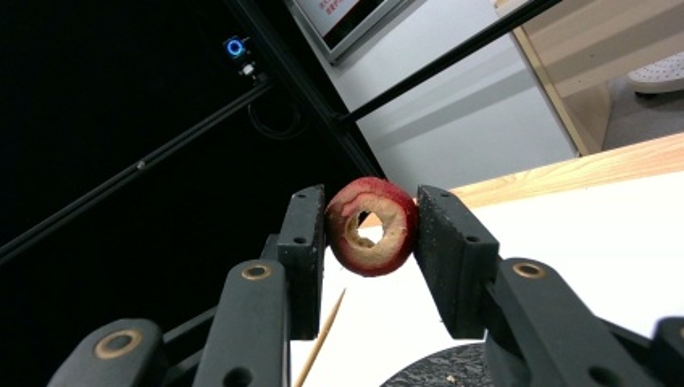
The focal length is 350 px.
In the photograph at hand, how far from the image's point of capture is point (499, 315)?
0.065m

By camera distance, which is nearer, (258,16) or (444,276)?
(444,276)

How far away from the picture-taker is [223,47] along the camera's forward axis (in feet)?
4.751

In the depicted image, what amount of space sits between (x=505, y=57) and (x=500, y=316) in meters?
1.526

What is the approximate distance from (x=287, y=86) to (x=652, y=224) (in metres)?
1.396

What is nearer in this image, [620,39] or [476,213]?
[476,213]

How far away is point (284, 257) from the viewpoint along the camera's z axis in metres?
0.072

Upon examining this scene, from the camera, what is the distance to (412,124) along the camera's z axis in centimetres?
173.7

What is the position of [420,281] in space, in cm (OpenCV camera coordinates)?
(8.5, 9.5, 37.6)

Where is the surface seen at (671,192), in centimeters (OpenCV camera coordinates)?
(25.1, 0.0, 26.4)

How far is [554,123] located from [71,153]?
1.708 metres

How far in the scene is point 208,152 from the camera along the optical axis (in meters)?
1.341

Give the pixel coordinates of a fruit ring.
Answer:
(371, 226)

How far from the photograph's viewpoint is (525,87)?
137.1cm

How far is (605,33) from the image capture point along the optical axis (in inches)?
46.15

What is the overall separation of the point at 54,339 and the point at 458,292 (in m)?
1.291

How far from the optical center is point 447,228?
78mm

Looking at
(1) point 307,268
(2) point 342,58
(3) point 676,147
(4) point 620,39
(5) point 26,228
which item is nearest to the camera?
(1) point 307,268
